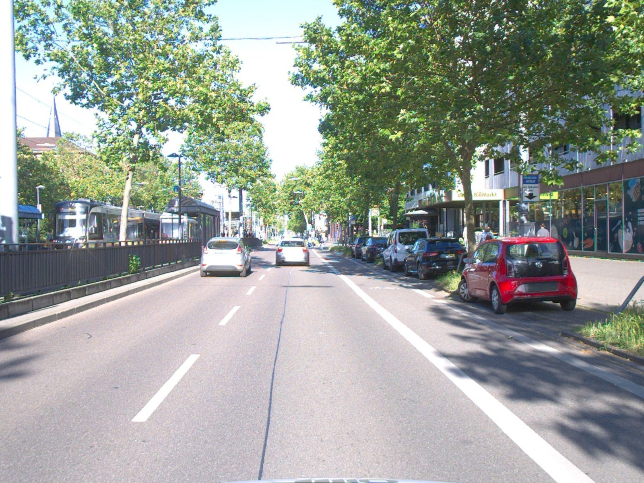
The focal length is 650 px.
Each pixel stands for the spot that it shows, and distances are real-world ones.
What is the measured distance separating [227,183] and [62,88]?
3381 centimetres

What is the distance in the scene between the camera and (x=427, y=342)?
9377 millimetres

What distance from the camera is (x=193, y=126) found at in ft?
69.9

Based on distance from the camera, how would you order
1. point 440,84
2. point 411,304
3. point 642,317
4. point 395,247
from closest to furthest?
1. point 642,317
2. point 411,304
3. point 440,84
4. point 395,247

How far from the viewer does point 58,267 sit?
523 inches

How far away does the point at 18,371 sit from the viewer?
7209mm

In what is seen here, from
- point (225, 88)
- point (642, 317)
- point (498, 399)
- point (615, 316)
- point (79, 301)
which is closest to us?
point (498, 399)

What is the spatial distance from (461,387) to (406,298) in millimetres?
9675

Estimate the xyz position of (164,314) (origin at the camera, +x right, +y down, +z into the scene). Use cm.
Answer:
(-301, 134, 1242)

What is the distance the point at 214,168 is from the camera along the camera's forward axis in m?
53.4

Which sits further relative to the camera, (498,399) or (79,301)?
(79,301)

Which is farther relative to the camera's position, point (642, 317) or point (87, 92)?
point (87, 92)

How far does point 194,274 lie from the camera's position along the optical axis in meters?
24.2

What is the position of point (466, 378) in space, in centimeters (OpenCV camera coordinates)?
(153, 139, 694)

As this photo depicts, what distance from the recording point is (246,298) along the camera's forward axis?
51.4 ft

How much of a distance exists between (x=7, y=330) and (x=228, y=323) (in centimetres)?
344

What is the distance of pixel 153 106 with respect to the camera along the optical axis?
20.9 metres

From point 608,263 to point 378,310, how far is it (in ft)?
49.2

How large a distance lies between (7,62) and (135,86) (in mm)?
10204

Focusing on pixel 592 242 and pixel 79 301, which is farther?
pixel 592 242

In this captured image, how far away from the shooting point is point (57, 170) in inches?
2710

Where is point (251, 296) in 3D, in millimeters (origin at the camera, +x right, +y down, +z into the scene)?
(-1760, 1299, 16271)

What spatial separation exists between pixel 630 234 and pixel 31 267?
78.4 feet
